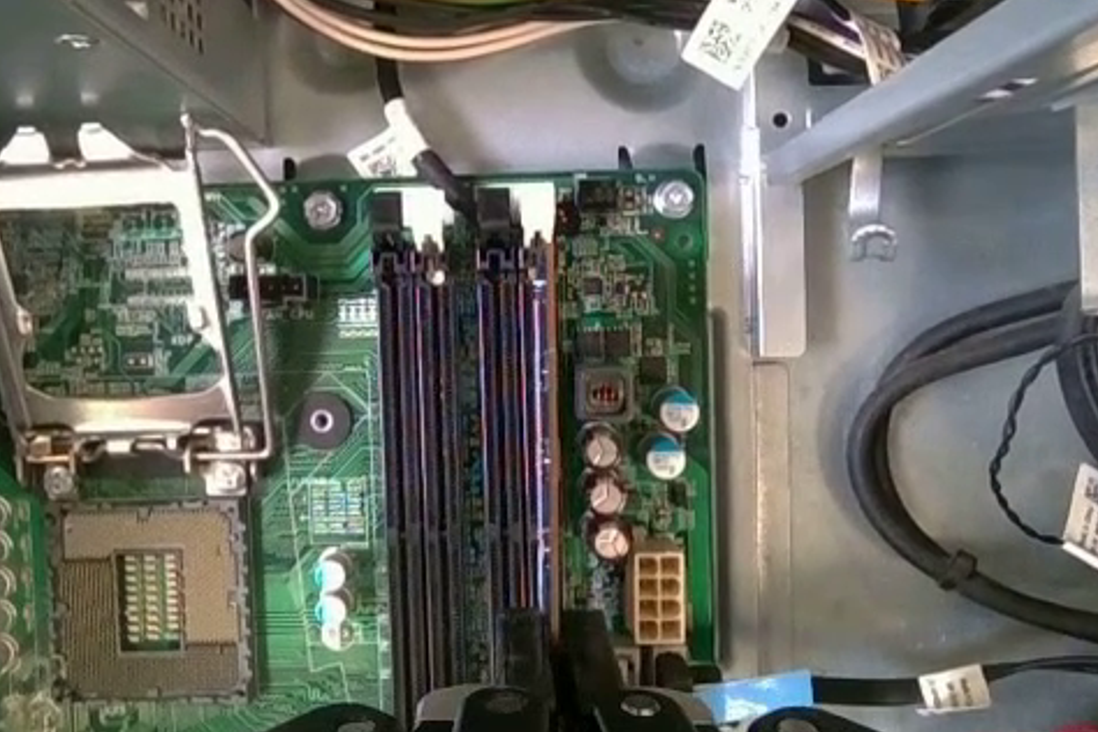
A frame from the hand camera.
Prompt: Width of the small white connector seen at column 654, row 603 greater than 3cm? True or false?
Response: False.

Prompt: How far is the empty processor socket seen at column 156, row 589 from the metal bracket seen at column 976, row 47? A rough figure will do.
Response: About 17cm.

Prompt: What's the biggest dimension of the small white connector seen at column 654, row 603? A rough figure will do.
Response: About 2cm.

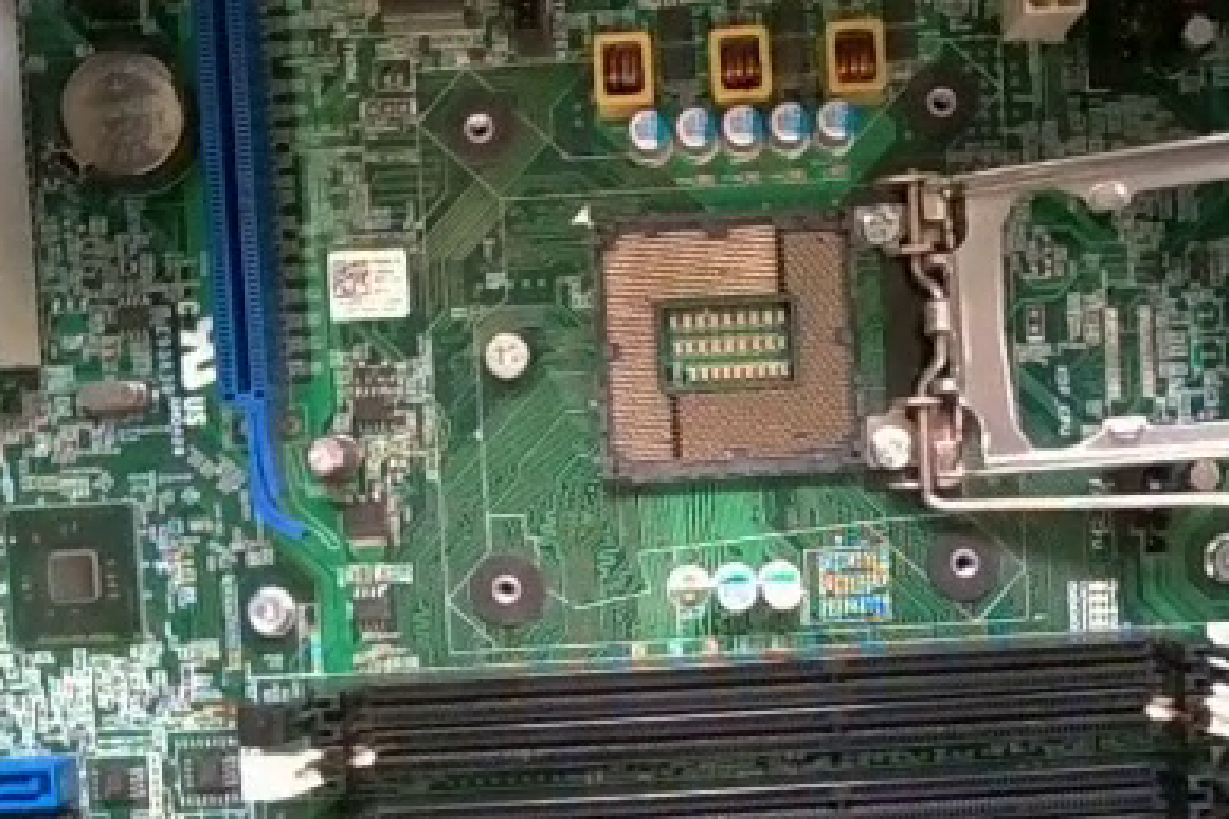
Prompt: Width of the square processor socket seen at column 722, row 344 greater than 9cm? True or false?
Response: False.

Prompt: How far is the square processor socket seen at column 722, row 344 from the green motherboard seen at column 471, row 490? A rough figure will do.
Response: About 5cm.

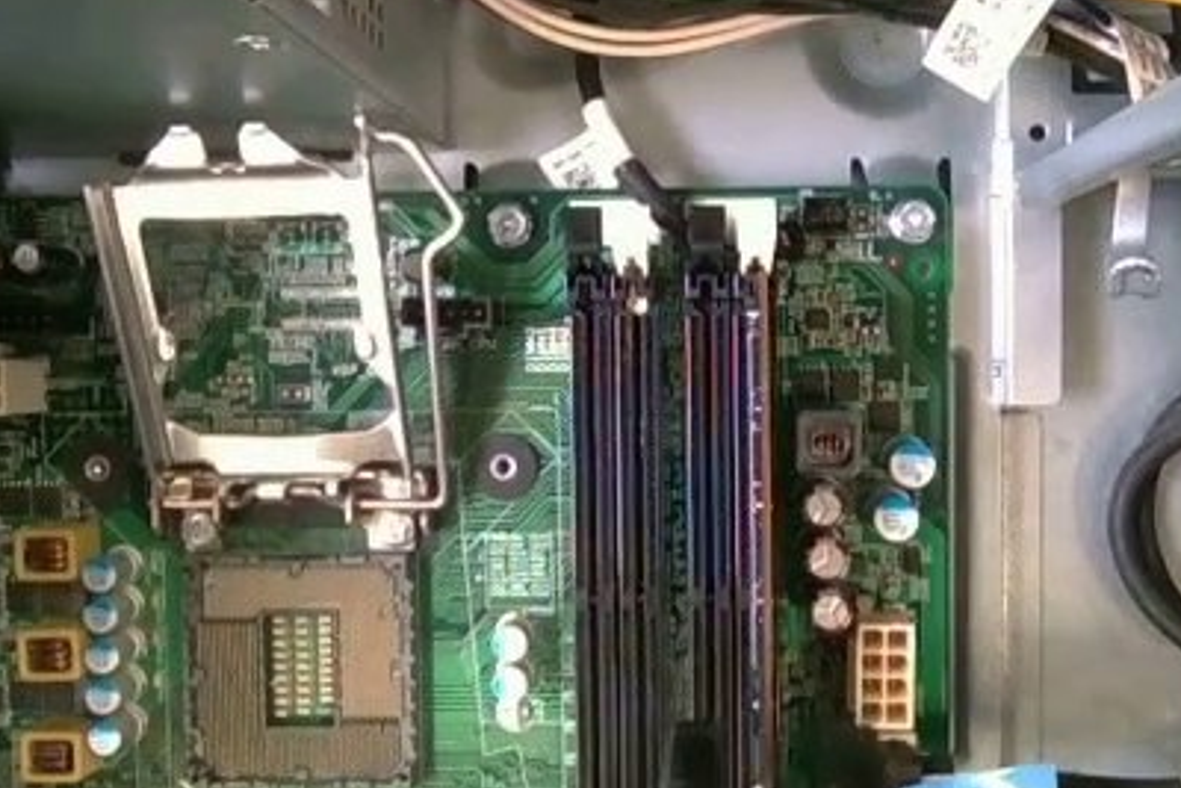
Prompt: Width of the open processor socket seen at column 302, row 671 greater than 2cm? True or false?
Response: True.

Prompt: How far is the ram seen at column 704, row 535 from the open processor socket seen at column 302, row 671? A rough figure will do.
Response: About 8cm.

